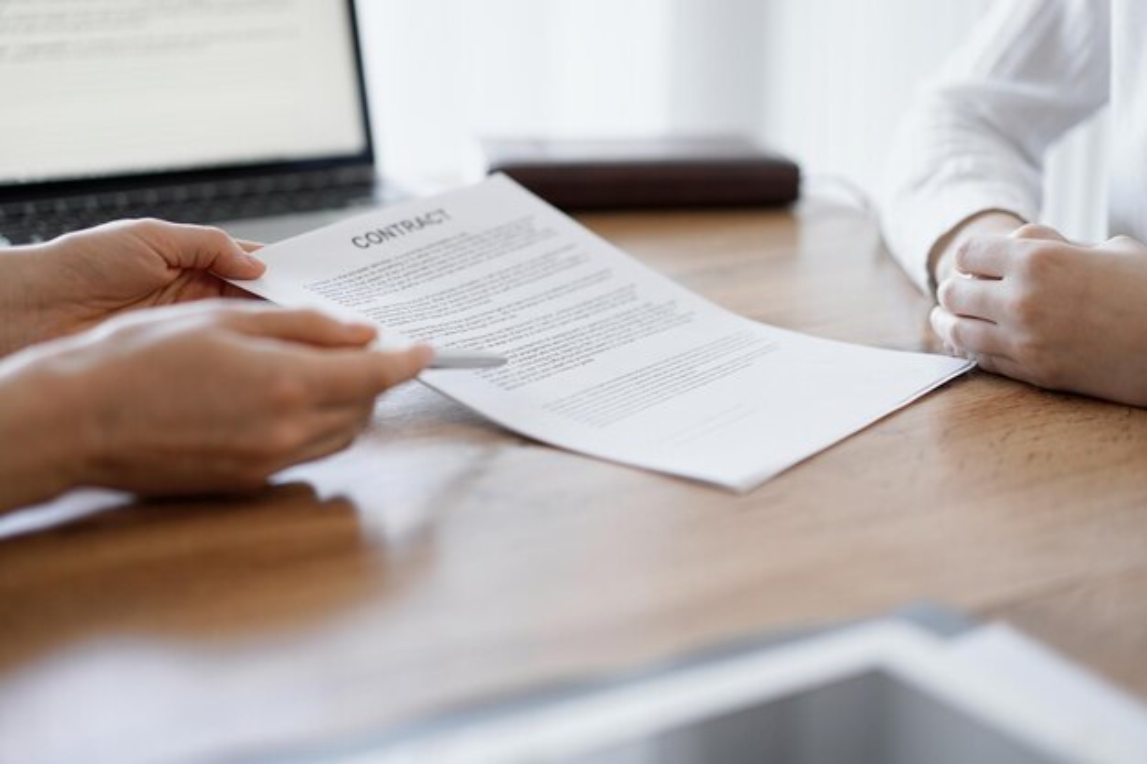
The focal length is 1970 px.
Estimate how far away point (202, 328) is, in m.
0.694
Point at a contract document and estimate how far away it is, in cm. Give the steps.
Location: (594, 336)
Endpoints: (259, 253), (869, 424)
Size in pixels = sqrt((869 - 259)^2 + (424 - 253)^2) = 634 px
True size ≈ 27.4 cm
Distance from the camera = focal length * true size / size in pixels = 1970 * 27.4 / 634 = 85.1 cm
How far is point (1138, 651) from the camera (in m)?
0.644
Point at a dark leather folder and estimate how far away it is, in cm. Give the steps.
Location: (647, 171)
Endpoints: (490, 167), (797, 178)
Size in pixels = sqrt((797 - 490)^2 + (178 - 167)^2) = 307 px
True size ≈ 18.5 cm
Distance from the camera = focal length * true size / size in pixels = 1970 * 18.5 / 307 = 118.7 cm
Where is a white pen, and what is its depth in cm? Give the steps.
Location: (447, 356)
Endpoints: (374, 343), (504, 363)
Size in pixels = sqrt((504 - 374)^2 + (363 - 343)^2) = 132 px
True size ≈ 5.3 cm
Distance from the camera = focal length * true size / size in pixels = 1970 * 5.3 / 132 = 79.1 cm
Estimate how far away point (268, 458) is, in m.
0.709
